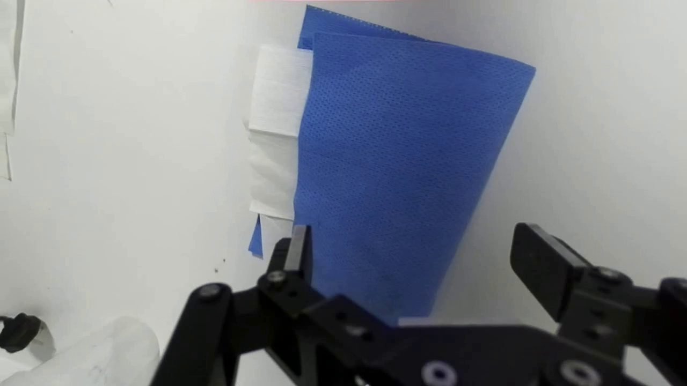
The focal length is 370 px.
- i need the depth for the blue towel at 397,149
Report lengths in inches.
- Roughly 11.4 inches from the viewpoint.
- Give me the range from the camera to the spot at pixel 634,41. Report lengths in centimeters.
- The camera is 26.1 centimeters from the spot at pixel 634,41.
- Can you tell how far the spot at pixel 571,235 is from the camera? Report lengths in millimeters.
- About 305 millimeters.
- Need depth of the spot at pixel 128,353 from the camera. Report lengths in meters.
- Looks like 0.442 meters.
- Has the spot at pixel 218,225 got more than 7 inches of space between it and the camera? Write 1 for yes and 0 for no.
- 1
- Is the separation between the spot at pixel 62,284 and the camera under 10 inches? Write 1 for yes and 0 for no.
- 0
